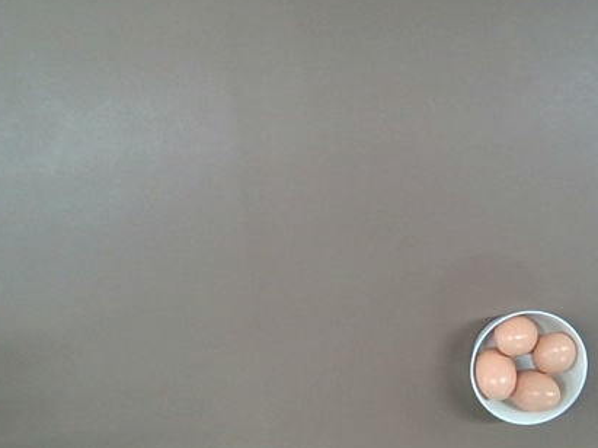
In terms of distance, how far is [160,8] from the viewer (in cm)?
59.8

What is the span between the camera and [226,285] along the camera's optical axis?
23.78 inches

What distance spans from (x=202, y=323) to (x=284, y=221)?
0.460 feet

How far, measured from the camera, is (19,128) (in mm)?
617

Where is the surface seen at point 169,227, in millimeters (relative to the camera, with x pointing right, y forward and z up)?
(-134, 607, -5)

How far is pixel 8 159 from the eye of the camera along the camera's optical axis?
24.41 inches

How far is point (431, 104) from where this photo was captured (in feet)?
1.89

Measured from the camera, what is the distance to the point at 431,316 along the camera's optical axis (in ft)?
1.92

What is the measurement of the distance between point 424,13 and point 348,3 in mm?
76

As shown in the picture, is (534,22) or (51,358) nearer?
(534,22)

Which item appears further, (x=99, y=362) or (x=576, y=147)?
(x=99, y=362)

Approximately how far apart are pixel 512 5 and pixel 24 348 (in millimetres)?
625

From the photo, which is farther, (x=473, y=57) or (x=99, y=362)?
(x=99, y=362)

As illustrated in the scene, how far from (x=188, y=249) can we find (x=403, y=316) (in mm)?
238

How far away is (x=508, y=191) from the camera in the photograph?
0.57 meters

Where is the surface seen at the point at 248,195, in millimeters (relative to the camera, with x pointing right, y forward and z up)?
(-51, 598, 28)

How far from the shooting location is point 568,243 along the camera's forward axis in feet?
1.86

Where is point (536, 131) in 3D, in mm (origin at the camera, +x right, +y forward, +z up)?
(244, 566, 95)

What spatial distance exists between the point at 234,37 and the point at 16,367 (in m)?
0.42

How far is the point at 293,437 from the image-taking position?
1.982 ft

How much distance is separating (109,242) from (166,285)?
7.4 cm
